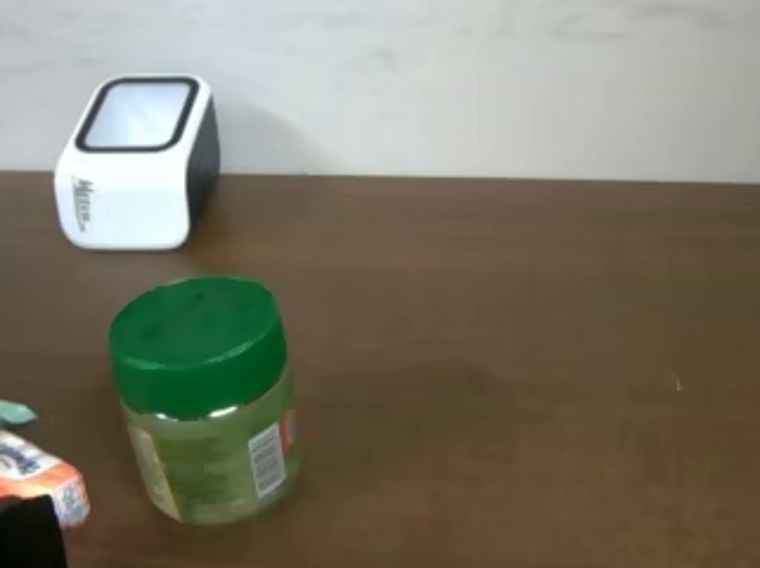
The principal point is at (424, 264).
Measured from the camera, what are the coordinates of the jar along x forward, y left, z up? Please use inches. (11.4, 3.4, -1.0)
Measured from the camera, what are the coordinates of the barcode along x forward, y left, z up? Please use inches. (12.0, 2.5, -2.8)
